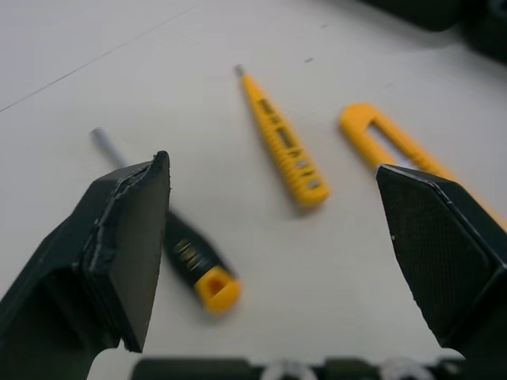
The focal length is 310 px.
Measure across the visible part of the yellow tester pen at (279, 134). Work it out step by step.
True span ~ 2.1 cm
Edges: (266, 142), (291, 127)
Apparent span = sqrt((291 - 266)**2 + (142 - 127)**2) = 29 px
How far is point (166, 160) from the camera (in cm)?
9.9
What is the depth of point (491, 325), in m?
0.057
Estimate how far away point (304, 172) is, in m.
0.198
